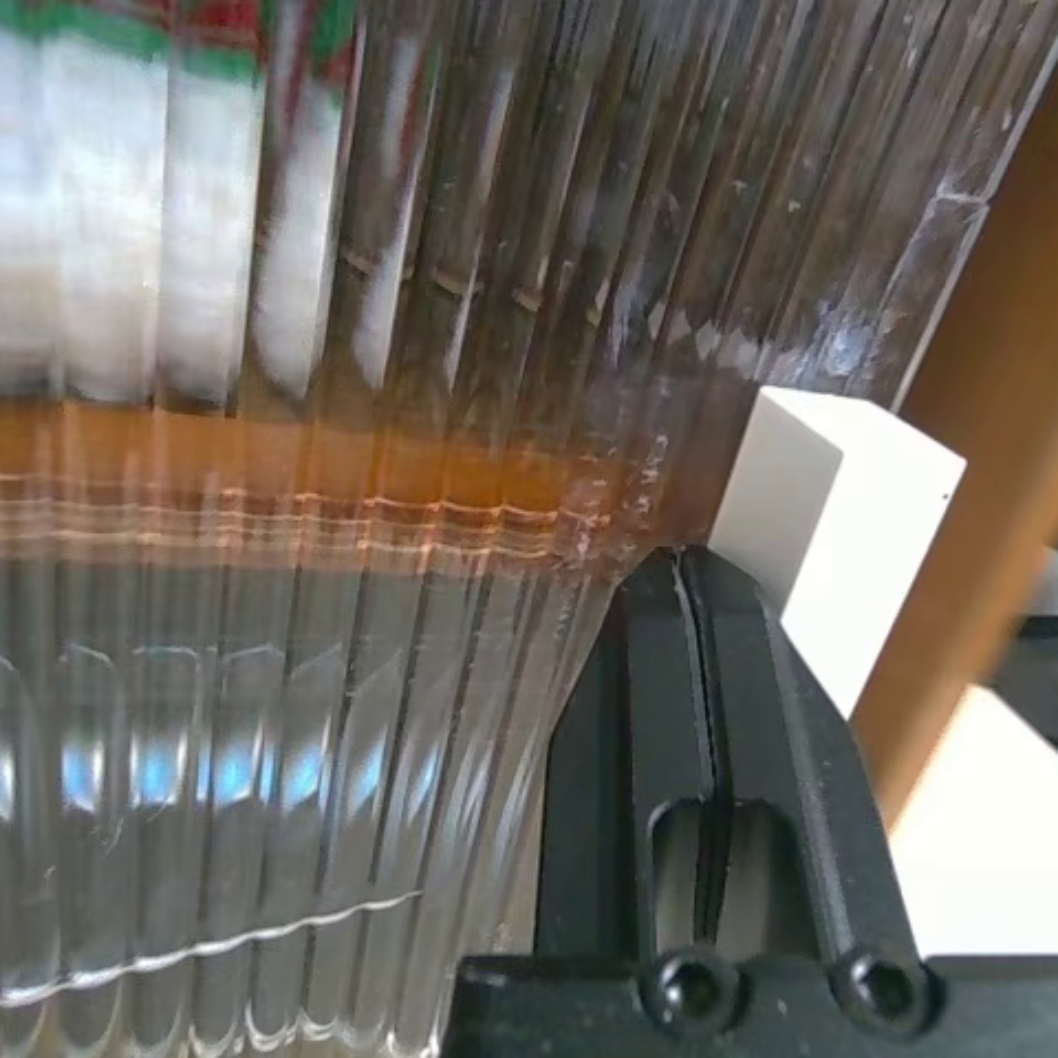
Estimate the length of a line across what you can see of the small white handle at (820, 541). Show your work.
Physical size ≈ 2.4 cm
Opposite edges: (723, 496), (911, 584)
Apparent size = sqrt((911 - 723)^2 + (584 - 496)^2) = 208 px
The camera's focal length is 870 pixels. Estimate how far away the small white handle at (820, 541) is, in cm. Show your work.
Distance from the camera = focal length * physical size / apparent size = 870 * 2.4 / 208 = 10.0 cm
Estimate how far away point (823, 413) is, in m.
0.102
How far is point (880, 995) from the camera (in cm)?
6.4
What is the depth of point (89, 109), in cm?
12.8
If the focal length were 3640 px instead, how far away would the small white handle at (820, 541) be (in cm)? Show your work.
Distance from the camera = focal length * physical size / apparent size = 3640 * 2.4 / 208 = 42.0 cm
